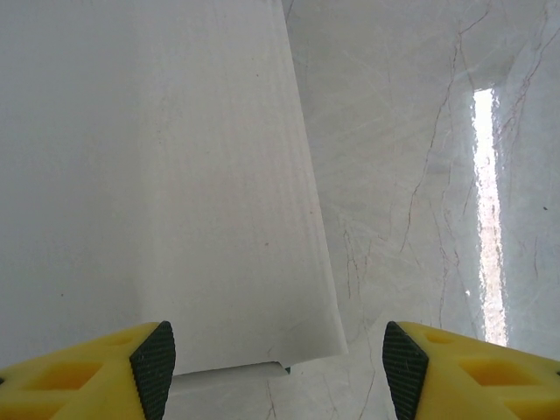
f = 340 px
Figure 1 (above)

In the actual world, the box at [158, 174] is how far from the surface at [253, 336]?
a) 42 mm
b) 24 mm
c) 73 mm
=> c
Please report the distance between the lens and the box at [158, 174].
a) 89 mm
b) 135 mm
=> b
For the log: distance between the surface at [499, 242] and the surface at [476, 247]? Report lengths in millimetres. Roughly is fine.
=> 11 mm
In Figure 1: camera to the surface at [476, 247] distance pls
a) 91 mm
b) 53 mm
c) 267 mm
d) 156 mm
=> d
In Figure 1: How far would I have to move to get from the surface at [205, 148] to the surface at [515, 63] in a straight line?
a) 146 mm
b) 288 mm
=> a
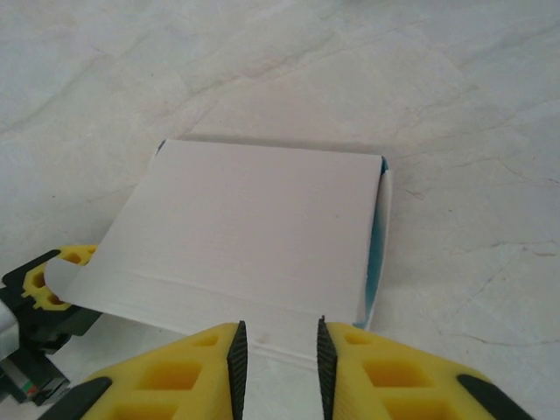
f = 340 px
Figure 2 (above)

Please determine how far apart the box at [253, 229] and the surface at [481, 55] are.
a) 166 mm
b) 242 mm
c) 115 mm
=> b
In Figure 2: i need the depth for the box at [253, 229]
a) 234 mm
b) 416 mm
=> a
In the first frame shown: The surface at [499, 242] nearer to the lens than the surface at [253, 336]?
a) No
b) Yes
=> a
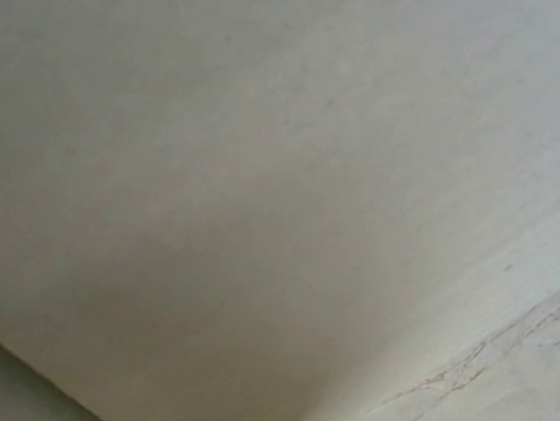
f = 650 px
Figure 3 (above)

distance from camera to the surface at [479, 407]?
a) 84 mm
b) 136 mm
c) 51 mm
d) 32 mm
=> b
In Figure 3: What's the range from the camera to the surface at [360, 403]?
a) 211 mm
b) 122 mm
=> b
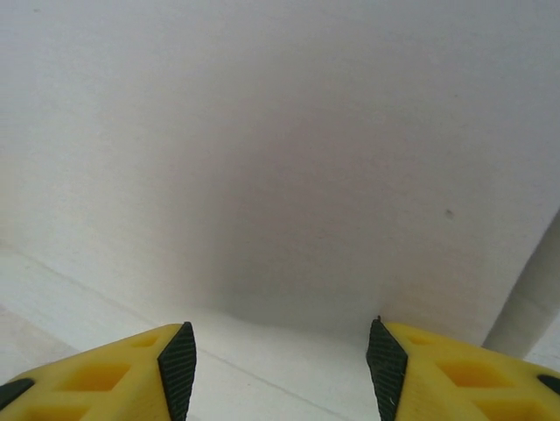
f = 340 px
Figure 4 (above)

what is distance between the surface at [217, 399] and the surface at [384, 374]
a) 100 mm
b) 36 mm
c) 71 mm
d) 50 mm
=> c
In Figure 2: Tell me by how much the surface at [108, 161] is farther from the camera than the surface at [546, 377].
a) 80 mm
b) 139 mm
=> b
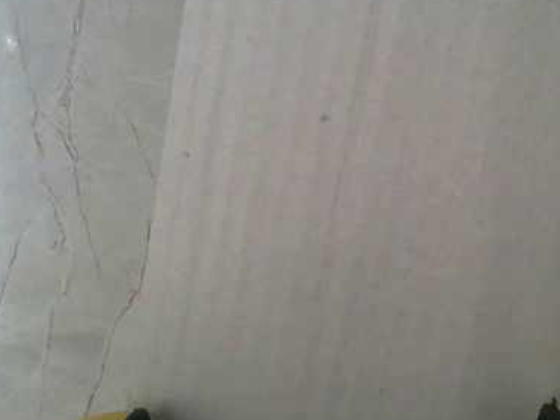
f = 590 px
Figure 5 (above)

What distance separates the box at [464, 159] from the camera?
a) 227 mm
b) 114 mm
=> b
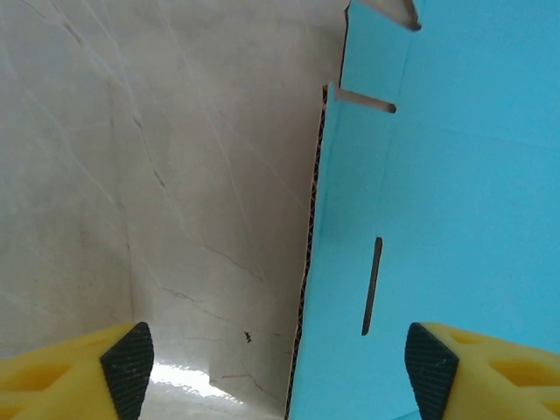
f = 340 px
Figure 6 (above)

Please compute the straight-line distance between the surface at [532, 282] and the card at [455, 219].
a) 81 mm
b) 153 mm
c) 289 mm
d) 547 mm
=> a
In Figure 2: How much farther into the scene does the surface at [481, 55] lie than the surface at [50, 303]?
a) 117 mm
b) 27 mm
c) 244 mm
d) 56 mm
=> d
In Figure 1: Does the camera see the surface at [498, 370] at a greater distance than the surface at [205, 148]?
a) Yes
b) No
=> b
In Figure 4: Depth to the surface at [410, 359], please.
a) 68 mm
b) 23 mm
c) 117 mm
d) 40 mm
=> a
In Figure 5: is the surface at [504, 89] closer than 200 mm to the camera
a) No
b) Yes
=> b
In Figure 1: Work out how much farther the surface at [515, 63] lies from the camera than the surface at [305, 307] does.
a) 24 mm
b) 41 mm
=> a
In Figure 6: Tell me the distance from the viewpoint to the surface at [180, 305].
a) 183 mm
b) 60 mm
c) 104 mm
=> c
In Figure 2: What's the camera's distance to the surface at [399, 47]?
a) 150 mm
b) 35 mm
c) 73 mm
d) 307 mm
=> d
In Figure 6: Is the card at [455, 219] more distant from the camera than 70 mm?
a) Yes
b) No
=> a
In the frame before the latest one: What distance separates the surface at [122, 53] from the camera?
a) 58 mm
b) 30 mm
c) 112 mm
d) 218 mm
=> c
